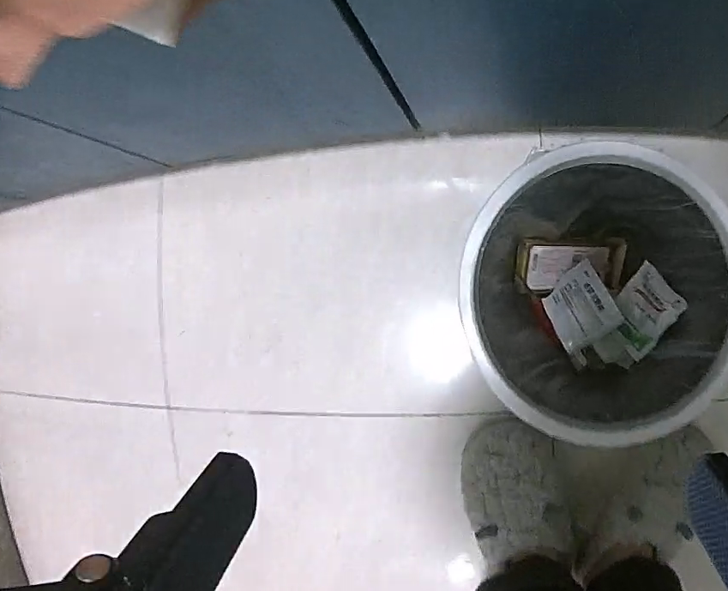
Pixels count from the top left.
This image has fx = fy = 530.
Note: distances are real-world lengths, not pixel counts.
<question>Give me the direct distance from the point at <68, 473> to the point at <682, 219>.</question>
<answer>That's roughly 43.3 in.</answer>
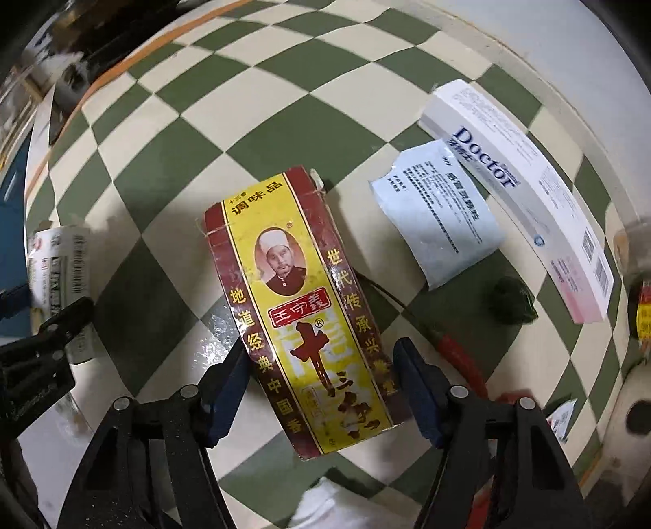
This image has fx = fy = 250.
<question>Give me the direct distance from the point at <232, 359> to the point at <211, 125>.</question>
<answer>That's roughly 5.5 in.</answer>
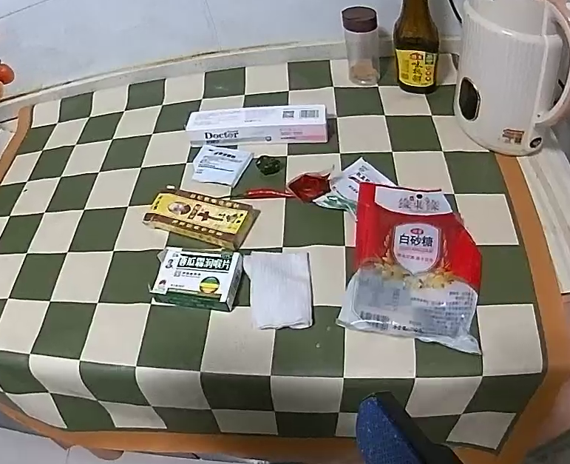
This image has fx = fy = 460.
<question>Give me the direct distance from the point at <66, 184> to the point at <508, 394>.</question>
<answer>That's roughly 27.8 in.</answer>
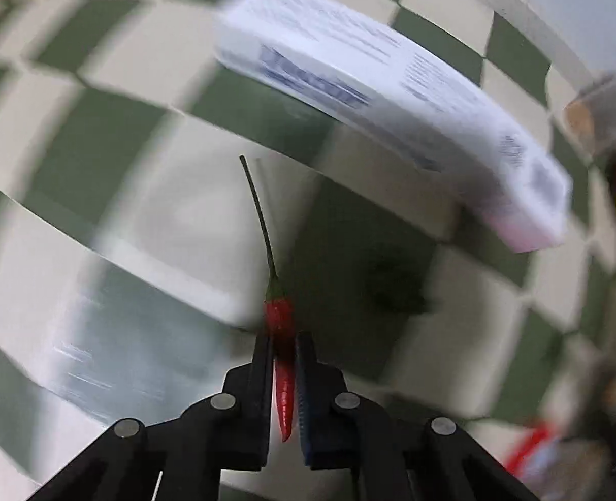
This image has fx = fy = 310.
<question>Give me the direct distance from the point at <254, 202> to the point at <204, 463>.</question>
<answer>That's roughly 4.4 in.</answer>
